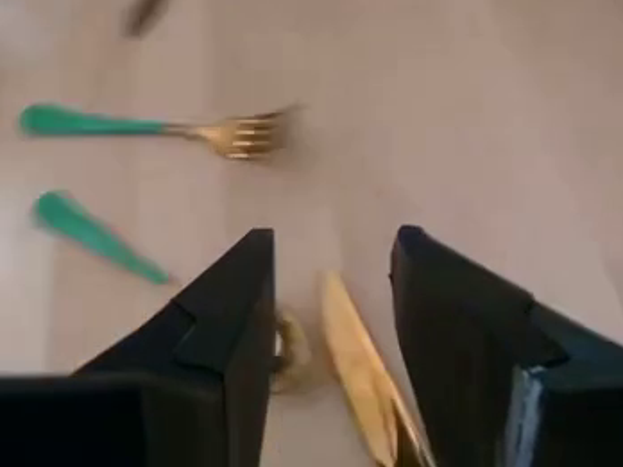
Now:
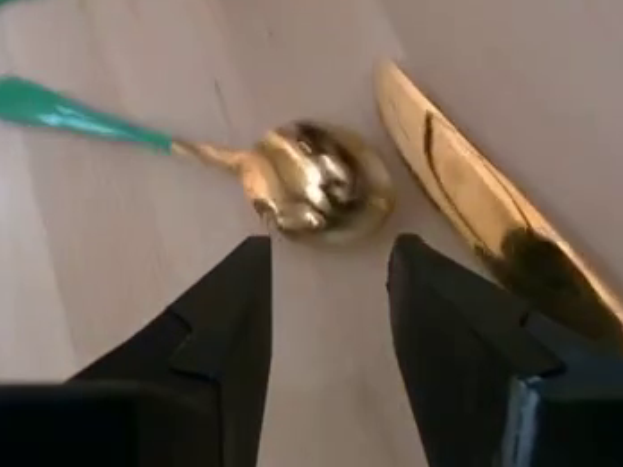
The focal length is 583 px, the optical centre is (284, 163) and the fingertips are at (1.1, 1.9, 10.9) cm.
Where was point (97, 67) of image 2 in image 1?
[125, 207]
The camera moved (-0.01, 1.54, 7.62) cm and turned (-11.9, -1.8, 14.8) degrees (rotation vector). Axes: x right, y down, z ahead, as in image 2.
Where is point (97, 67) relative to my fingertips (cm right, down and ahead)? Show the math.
In image 1: (125, 207)
Lens distortion: small
Corrected for the turn = (125, 207) rotated by (11.9, 1.8, -14.8) degrees = (145, 124)
Parallax in y = 124 - 67 = 57 px
Pixels from centre = 124 - 163 = -39 px
Depth = (focal length * move down - pixels from centre * move ahead) / parallax = (583 * 1.54 - (-39) * 7.62) / 57 = (897.82 - (-297.18)) / 57 = 1195 / 57 = 21.0 cm
Right of the camera = (x - centre x) * depth / focal length = (97 - 284) * 21.0 / 583 = -6.7 cm
Down from the camera = (y - centre y) * depth / focal length = (67 - 163) * 21.0 / 583 = -3.5 cm
From the fingertips = (right, down, depth) - fingertips = (-6.7, -3.5, 21.0) - (1.1, 1.9, 10.9) = (-7.8, -5.4, 10.1) cm
Between the fingers? no
